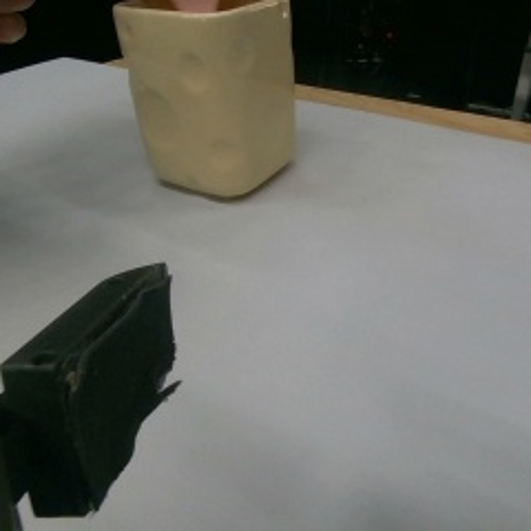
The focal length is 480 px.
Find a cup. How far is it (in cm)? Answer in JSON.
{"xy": [209, 60], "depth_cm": 25.2}
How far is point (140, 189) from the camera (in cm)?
32.7
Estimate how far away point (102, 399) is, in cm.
6.8
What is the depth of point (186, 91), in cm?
26.4
